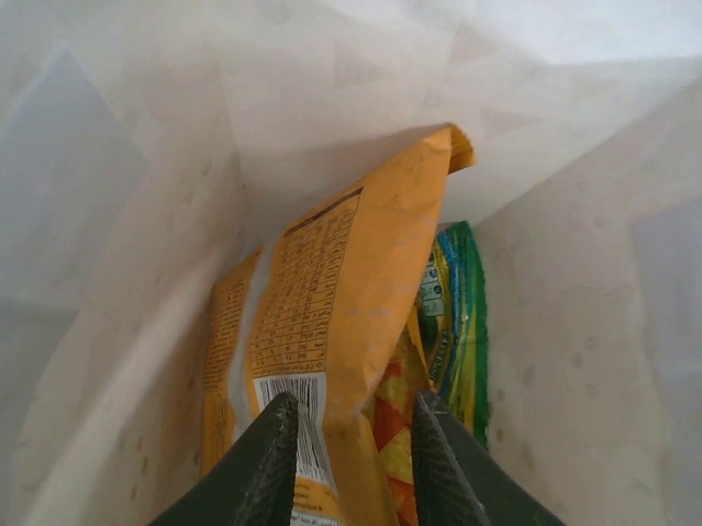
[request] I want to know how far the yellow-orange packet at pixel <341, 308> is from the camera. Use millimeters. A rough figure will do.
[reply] 109
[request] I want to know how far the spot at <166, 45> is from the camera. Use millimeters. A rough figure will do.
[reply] 87
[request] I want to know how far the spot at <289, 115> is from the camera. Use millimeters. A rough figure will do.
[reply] 128
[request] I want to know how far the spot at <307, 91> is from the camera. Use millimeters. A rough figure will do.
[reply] 117
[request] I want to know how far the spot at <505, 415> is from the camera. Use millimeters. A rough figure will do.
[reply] 178
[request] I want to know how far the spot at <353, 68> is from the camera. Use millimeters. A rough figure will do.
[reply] 106
